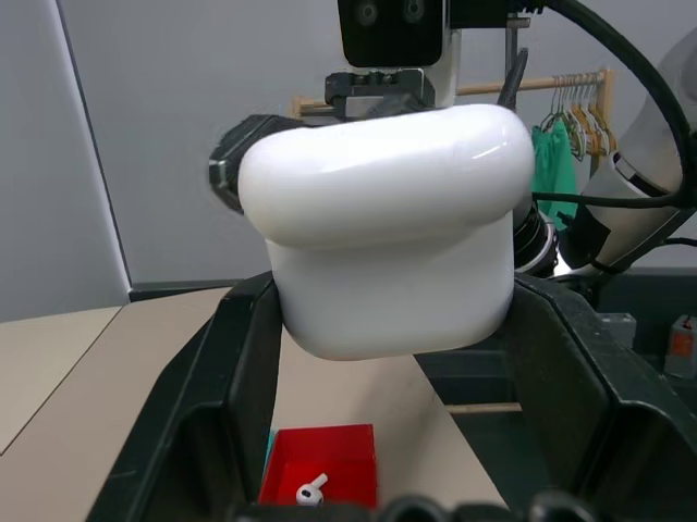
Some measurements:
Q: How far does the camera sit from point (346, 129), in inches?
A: Seen from the camera, point (346, 129) lies at a depth of 2.9 in.
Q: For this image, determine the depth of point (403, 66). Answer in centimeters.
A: Point (403, 66) lies at roughly 17.1 cm from the camera.
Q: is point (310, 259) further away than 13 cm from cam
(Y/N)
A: N.
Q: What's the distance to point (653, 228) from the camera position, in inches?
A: Measured from the camera, point (653, 228) is 11.5 in away.
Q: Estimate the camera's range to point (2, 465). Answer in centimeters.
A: From the lens, point (2, 465) is about 36.5 cm away.
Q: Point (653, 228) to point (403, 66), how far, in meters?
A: The vector from point (653, 228) to point (403, 66) has a length of 0.229 m.
